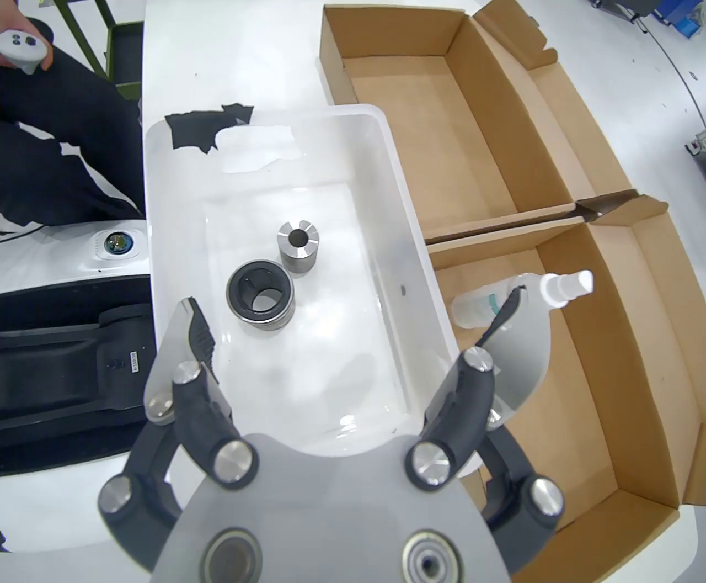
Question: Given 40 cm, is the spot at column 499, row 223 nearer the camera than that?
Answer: Yes

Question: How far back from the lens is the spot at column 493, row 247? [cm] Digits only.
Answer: 27.3

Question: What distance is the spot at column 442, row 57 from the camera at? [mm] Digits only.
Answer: 401

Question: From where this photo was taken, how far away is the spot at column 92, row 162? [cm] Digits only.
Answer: 51.7

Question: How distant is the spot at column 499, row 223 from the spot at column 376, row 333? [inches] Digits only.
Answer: 6.5

